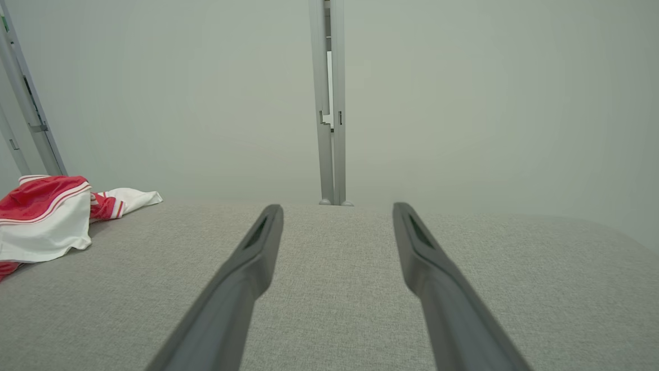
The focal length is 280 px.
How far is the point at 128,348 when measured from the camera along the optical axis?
9.93 inches

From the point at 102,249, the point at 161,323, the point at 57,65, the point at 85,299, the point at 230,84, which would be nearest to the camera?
the point at 161,323

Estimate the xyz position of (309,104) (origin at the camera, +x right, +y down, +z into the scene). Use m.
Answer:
(-0.053, -0.221, 0.765)

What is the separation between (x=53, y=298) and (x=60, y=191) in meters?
0.199

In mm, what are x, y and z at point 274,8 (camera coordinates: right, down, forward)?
(-138, -443, 694)

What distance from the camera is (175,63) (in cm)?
79.1

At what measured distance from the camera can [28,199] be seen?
0.423 metres

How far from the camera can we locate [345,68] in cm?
70.8

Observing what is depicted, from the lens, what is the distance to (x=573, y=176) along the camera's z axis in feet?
2.289

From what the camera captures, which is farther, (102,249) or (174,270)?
(102,249)

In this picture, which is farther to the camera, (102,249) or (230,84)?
(230,84)

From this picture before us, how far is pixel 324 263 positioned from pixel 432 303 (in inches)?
11.26

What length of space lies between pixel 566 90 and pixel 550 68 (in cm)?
6.6

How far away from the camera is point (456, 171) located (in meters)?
0.748

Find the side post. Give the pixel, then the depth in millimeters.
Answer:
[38,126], 960 millimeters

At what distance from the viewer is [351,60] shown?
27.50 inches

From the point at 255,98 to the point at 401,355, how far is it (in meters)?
0.727

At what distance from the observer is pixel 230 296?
70 mm
